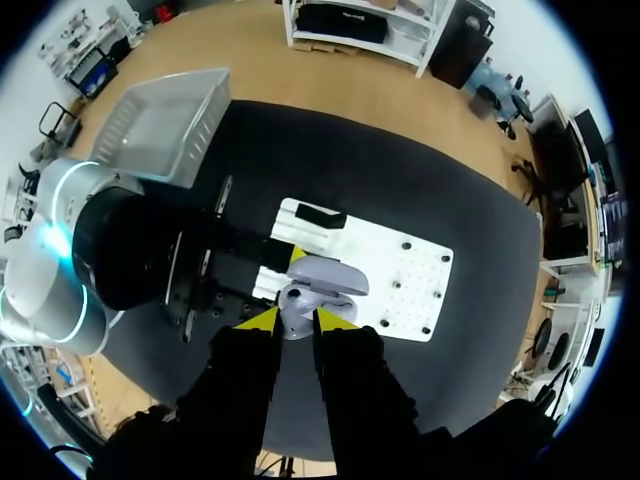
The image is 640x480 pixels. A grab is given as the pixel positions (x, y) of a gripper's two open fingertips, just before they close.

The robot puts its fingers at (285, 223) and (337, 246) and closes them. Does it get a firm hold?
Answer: No

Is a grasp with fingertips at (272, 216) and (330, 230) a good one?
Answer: No

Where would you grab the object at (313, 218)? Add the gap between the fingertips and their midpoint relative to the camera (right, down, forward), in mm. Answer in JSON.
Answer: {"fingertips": [[315, 234], [323, 207]], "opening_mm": 42, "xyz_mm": [19, -19, 306]}

